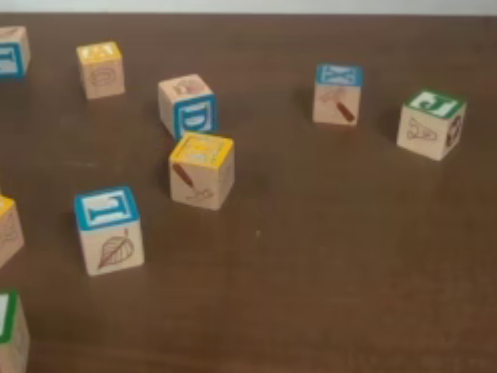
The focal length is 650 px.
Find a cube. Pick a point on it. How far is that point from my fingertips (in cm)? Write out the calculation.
Where the fingertips would meet: pixel (181, 331), depth ≈ 9.5 cm
Cube: pixel (105, 207), depth ≈ 33.7 cm
Ahead = object depth - fingertip depth = 33.7 - 9.5 = 24.2 cm
Right of the fingertips ≈ -4.0 cm
Down from the fingertips ≈ 2.5 cm
Straight-line distance = sqrt(ahead^2 + right^2 + down^2) = sqrt(24.2^2 + (-4.0)^2 + 2.5^2) = 24.7 cm
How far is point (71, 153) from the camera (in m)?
0.44
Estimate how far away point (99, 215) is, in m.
0.33
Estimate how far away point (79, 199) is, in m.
0.34
